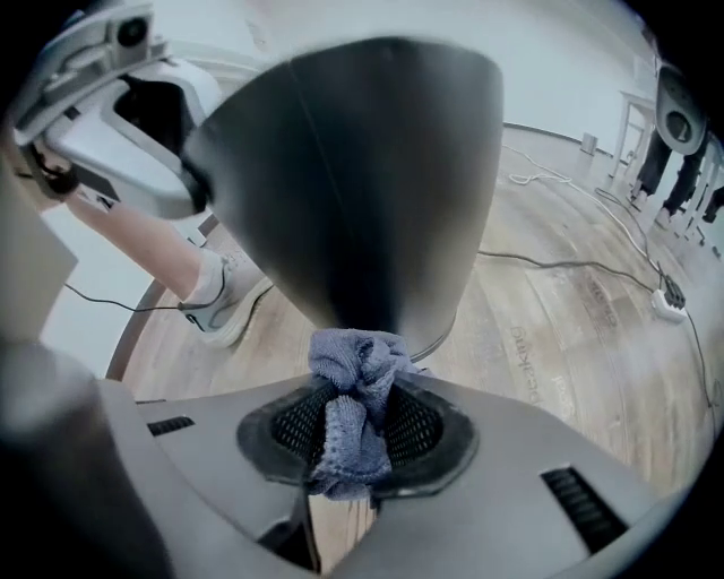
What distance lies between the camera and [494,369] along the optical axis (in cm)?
17.2

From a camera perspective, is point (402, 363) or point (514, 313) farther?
point (514, 313)

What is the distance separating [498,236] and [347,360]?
395mm

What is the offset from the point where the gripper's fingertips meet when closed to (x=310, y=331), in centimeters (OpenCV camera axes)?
(-7.6, 2.4, 17.0)

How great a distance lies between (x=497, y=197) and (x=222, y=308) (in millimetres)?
728

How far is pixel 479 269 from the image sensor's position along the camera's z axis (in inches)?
10.46

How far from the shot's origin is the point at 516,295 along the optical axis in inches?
8.62

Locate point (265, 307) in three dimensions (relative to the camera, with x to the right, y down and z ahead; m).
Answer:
(-0.204, 0.045, 0.339)

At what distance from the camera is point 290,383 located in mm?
82

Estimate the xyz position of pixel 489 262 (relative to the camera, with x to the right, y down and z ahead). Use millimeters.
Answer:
(238, -43, 269)

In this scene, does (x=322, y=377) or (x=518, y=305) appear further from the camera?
(x=518, y=305)

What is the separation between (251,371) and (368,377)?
268 millimetres

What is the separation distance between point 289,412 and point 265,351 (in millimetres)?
268

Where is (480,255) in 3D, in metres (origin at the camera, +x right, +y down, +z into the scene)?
(0.230, -0.060, 0.284)

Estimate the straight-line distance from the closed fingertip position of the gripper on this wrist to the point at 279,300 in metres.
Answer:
0.286

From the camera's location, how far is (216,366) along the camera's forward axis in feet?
0.886

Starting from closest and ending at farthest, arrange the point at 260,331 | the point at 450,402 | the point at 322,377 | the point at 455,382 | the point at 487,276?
the point at 450,402, the point at 322,377, the point at 455,382, the point at 487,276, the point at 260,331

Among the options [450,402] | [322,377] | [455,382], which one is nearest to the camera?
[450,402]

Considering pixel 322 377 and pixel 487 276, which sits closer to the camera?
pixel 322 377

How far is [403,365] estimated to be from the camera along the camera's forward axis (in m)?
0.105

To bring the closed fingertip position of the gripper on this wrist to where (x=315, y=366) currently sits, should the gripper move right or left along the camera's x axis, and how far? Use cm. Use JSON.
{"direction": "left", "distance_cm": 2.1}

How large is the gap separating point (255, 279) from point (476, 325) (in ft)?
1.354

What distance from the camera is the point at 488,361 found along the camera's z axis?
18.1 cm

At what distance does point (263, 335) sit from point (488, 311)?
389mm

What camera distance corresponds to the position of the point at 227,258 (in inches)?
10.57

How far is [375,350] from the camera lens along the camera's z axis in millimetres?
101

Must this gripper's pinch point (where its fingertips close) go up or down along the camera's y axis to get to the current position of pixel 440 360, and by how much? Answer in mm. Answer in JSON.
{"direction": "down", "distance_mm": 43}
